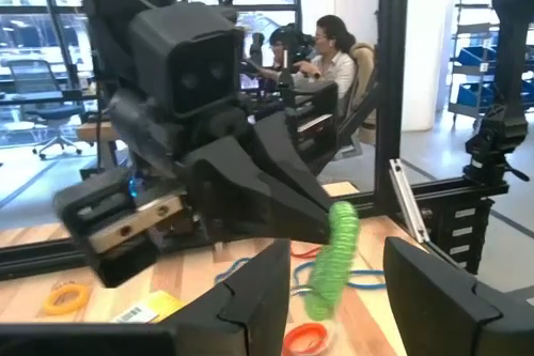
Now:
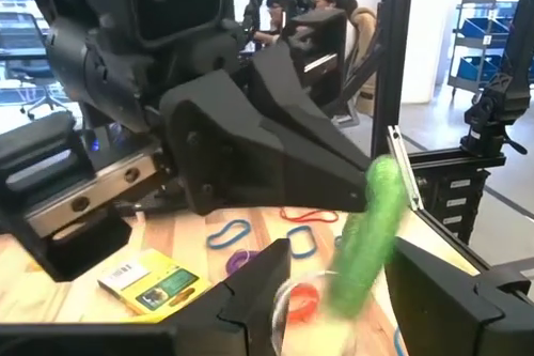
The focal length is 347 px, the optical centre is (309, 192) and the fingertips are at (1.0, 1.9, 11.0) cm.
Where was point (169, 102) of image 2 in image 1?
[190, 159]
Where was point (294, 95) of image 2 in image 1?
[286, 153]
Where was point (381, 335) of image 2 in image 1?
out of view
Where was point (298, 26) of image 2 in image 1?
[296, 95]
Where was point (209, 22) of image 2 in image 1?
[225, 97]
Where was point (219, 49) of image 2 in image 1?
[230, 120]
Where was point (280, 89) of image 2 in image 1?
[275, 149]
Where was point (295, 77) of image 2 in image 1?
[288, 139]
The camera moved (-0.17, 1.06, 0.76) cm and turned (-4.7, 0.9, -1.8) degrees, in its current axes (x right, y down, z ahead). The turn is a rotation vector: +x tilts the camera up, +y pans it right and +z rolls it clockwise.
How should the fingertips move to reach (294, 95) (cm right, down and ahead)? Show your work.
Match in image 1: (286, 153)
Lens distortion: small
Corrected for the turn = (286, 153) rotated by (4.7, -0.9, 1.8) degrees = (282, 123)
Shift in y = 123 - 95 = 28 px
Pixels from centre = 123 - 192 = -69 px
Depth = (focal length * move down - pixels from centre * move ahead) / shift = (347 * 1.06 - (-69) * 0.76) / 28 = (367.82 - (-52.44)) / 28 = 420.26 / 28 = 15.0 cm
Right of the camera = (x - centre x) * depth / focal length = (294 - 309) * 15.0 / 347 = -0.6 cm
Down from the camera = (y - centre y) * depth / focal length = (95 - 192) * 15.0 / 347 = -4.2 cm
From the fingertips = (right, down, depth) - fingertips = (-0.6, -4.2, 15.0) - (1.0, 1.9, 11.0) = (-1.6, -6.1, 4.0) cm
Is that point where the fingertips would close? no
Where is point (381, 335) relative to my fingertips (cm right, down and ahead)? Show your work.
Match in image 1: out of view, so can't triangulate
Depth: about 33.8 cm
Right of the camera = (x - centre x) * depth / focal length = (381 - 309) * 33.8 / 347 = 7.0 cm
Down from the camera = (y - centre y) * depth / focal length = (335 - 192) * 33.8 / 347 = 13.9 cm
From the fingertips = (right, down, depth) - fingertips = (7.0, 13.9, 33.8) - (1.0, 1.9, 11.0) = (6.0, 12.0, 22.8) cm
Is that point where the fingertips would close? no
